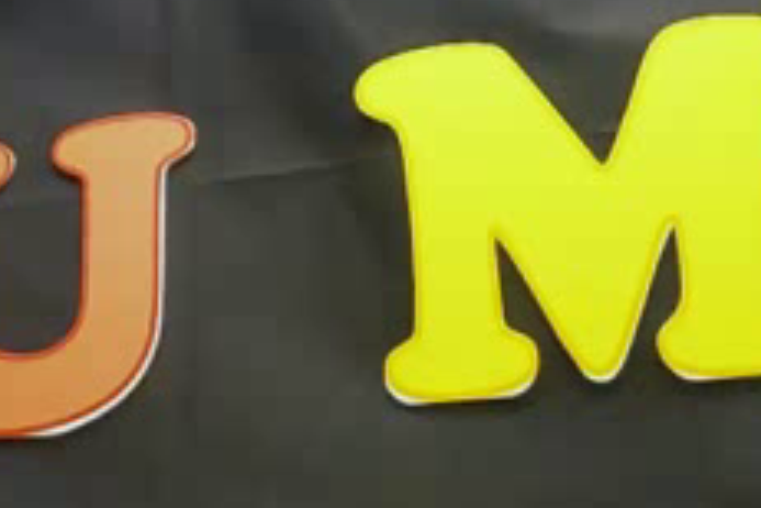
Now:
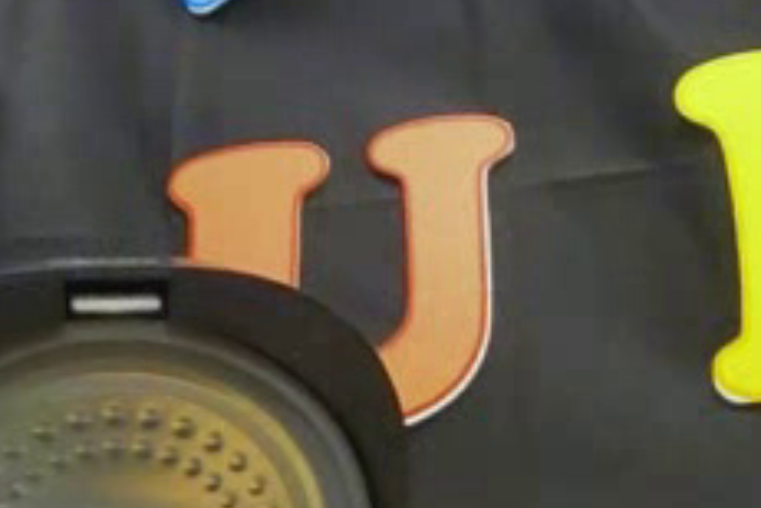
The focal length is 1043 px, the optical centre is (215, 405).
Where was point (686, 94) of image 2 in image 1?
[367, 89]
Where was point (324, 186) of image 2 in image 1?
[7, 185]
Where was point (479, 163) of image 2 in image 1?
[159, 161]
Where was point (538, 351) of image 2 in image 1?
[209, 351]
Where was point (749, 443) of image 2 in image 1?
[424, 445]
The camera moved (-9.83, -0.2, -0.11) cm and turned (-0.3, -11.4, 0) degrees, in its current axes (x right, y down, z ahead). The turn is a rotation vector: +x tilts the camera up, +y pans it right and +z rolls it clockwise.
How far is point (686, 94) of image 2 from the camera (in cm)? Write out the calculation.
Same point in image 1: (367, 89)
Lens distortion: too large to triangulate
Depth ≈ 68.5 cm
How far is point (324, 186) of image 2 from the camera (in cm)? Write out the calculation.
Same point in image 1: (7, 185)
Lens distortion: too large to triangulate
Depth ≈ 85.2 cm
